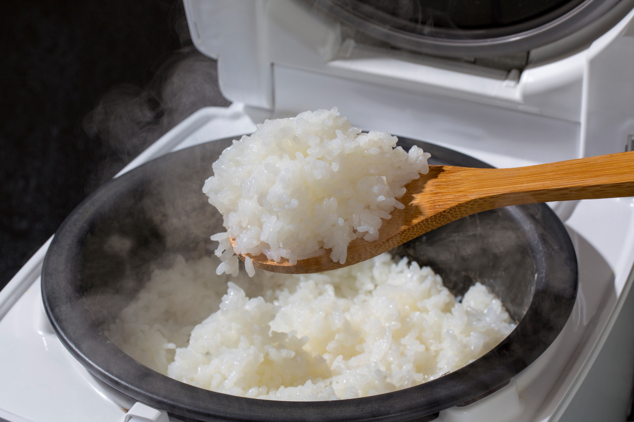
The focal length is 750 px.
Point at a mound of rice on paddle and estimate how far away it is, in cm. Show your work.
Pixel: (307, 187)
Opposite edges: (222, 212), (427, 153)
Span in pixels = sqrt((427 - 222)^2 + (212 - 153)^2) = 213 px
Physical span: about 7.8 cm
Distance from the camera = focal length * physical span / span in pixels = 750 * 7.8 / 213 = 27.5 cm
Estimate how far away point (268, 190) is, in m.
0.269
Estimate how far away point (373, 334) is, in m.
0.328
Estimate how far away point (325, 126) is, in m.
0.277
